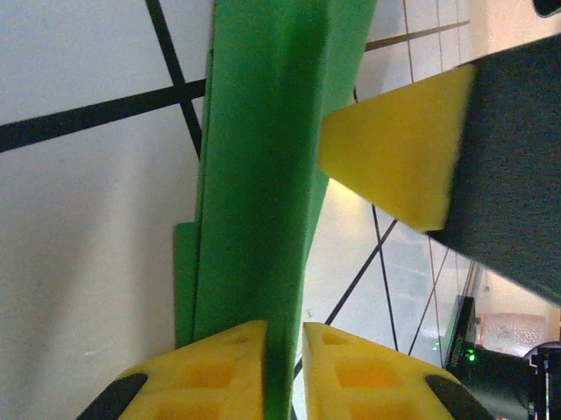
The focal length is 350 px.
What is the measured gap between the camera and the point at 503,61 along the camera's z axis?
6.3 centimetres

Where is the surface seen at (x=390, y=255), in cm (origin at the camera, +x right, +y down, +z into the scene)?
(6.6, 2.6, 20.5)

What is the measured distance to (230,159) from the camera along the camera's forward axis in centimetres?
9.4

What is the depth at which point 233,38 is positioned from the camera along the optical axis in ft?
0.306

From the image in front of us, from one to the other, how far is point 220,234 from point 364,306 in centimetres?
11.1

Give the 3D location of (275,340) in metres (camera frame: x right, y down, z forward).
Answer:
(-0.001, 0.036, 0.096)

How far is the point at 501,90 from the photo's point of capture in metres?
0.064

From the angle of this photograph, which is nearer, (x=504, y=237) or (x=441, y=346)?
(x=504, y=237)

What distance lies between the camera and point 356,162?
84mm

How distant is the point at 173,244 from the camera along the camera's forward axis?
0.082 metres

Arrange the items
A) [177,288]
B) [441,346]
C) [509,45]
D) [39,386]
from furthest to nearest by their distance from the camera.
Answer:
[509,45] → [441,346] → [177,288] → [39,386]

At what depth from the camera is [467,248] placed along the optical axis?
0.071 meters

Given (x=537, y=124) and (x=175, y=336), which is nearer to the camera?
(x=537, y=124)

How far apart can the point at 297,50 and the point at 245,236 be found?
0.060m

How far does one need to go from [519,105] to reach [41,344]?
0.096m

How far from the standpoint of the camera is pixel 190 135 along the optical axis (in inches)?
3.38

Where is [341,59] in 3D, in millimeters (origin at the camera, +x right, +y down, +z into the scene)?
(27, -65, 148)

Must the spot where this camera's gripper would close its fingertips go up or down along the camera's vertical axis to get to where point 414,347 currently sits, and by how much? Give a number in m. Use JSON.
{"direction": "down", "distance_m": 0.065}

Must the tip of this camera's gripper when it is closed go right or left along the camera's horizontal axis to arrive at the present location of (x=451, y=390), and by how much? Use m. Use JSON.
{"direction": "right", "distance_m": 0.028}

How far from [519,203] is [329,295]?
0.297 feet

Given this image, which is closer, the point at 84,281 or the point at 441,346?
the point at 84,281

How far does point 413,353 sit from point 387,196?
0.217m

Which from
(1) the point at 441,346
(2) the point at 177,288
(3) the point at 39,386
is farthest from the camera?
(1) the point at 441,346

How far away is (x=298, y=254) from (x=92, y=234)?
56 millimetres

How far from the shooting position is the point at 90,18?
6.6cm

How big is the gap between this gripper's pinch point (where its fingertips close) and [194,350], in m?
0.028

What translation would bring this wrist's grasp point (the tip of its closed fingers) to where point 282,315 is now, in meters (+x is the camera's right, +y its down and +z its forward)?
(0.000, -0.005, 0.005)
